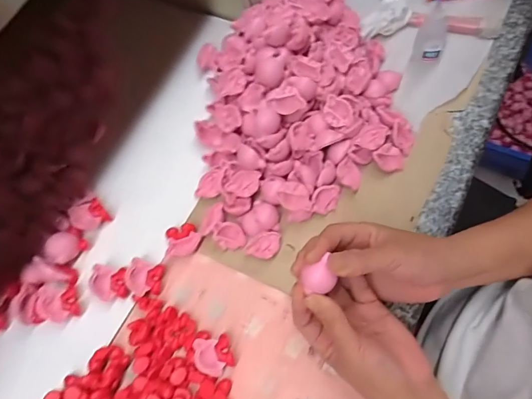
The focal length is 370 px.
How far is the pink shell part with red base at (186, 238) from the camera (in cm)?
39.7
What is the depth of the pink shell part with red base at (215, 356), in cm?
35.1
